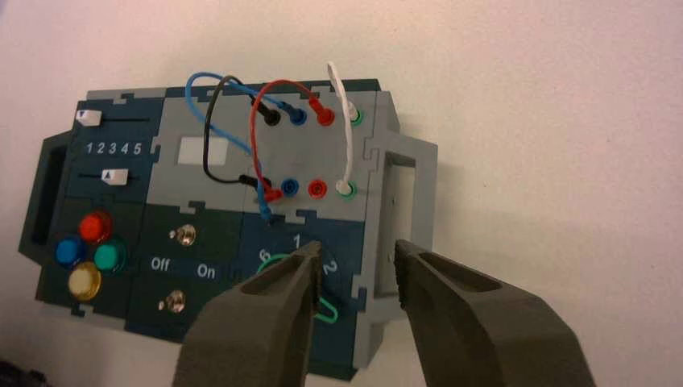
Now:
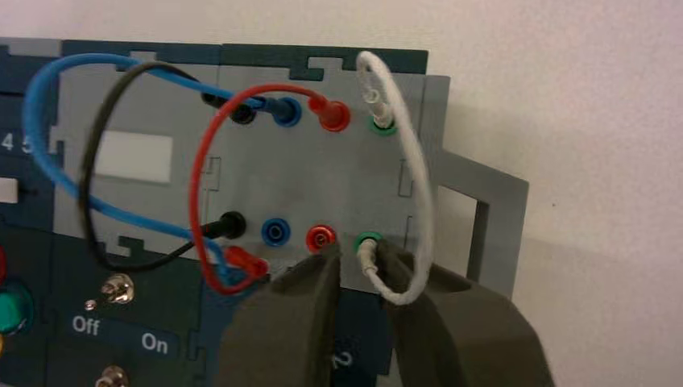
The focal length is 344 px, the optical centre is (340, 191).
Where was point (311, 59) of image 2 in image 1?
[312, 87]
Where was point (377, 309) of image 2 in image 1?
[352, 230]
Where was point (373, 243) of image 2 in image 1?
[348, 187]
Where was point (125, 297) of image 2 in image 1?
[188, 241]
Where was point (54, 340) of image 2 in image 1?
[137, 277]
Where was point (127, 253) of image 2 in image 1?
[193, 211]
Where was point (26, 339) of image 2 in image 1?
[117, 279]
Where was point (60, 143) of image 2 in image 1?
[157, 147]
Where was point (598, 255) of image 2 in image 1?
[519, 219]
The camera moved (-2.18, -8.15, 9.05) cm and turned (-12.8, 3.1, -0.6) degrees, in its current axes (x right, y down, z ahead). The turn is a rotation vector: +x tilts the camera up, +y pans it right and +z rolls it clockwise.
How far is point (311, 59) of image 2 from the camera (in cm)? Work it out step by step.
Same point in image 1: (312, 87)
Lens distortion: small
With the camera's turn undone = (312, 87) rotated by (12.8, -3.1, 0.6) degrees = (291, -6)
Disparity in y = -6 − 59 = -65 px
Pixels from centre = -6 − 191 = -197 px
Depth = (focal length × move down − pixels from centre × move ahead) ÷ disparity = (344 × (-8.15) − (-197) × 9.05) ÷ (-65) = (-2803.6 − (-1782.85)) ÷ (-65) = -1020.75 ÷ (-65) = 15.7 cm
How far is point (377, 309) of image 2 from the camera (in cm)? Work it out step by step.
Same point in image 1: (352, 230)
Lens distortion: small
With the camera's turn undone = (352, 230) rotated by (12.8, -3.1, 0.6) degrees = (333, 153)
Disparity in y = 153 − 309 = -156 px
Pixels from centre = 153 − 191 = -38 px
Depth = (focal length × move down − pixels from centre × move ahead) ÷ disparity = (344 × (-8.15) − (-38) × 9.05) ÷ (-156) = (-2803.6 − (-343.9)) ÷ (-156) = -2459.7 ÷ (-156) = 15.8 cm
